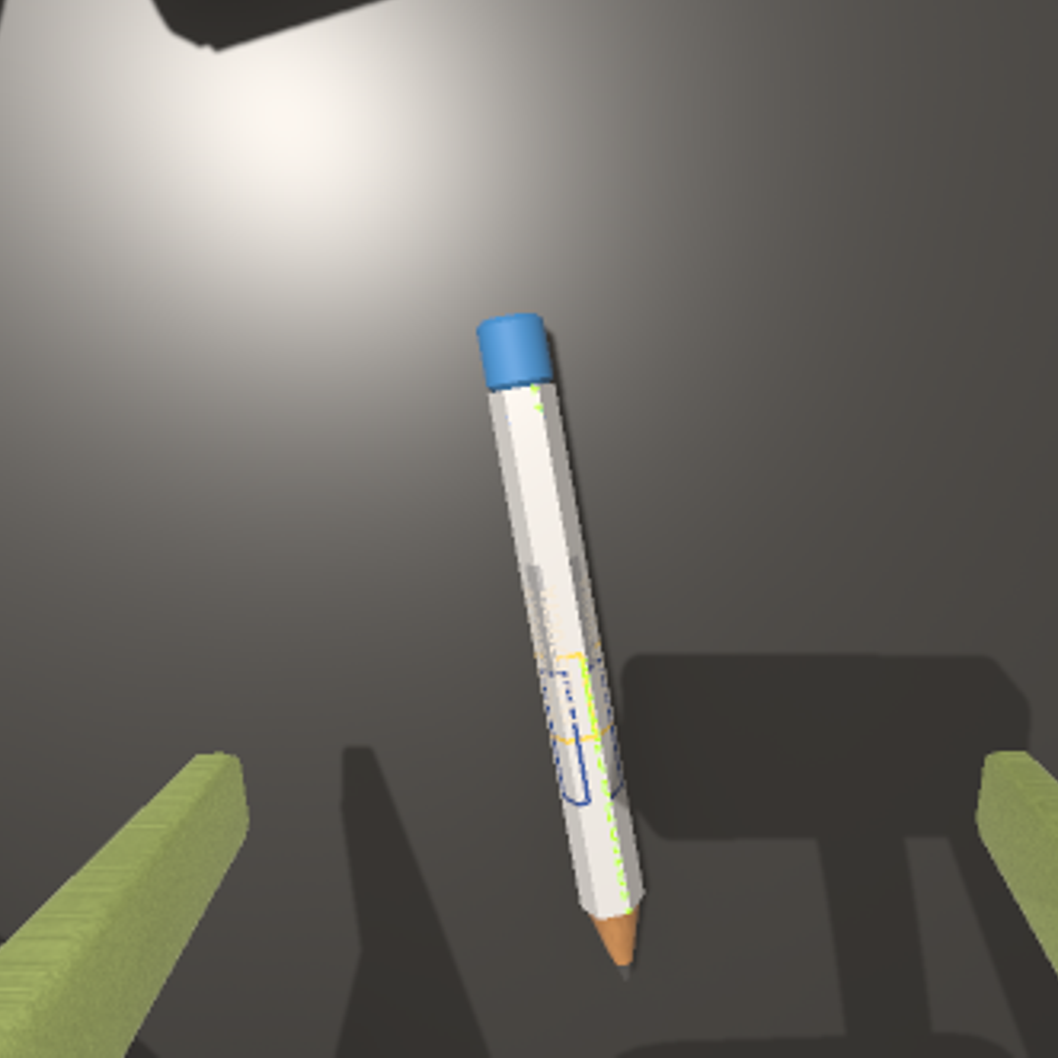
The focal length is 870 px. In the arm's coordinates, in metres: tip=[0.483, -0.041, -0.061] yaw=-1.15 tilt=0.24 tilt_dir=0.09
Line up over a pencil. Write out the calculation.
Pencil: at (564, 624)
Where the gripper would land: (599, 715)
Error right in the image ≈ -0.006 m
Error up in the image ≈ 0.015 m
Image right, in the arm's axes = (cos(yaw), sin(yaw)) = (cos(-1.15), sin(-1.15)) = (0.408, -0.913)
Image up, in the arm's axes = (-sin(yaw), cos(yaw)) = (0.913, 0.408)
Move = error right * image right + error up * image up = -0.006 * (0.408, -0.913) + 0.015 * (0.913, 0.408) = (0.011, 0.012) m
Goal = tip + move = (0.483, -0.041) + (0.011, 0.012) = (0.494, -0.029) m
Distance to move = sqrt(0.011^2 + 0.012^2) = 0.016 m
Lined up already (within 0.02 m)? 0.016 < 0.02, so yes
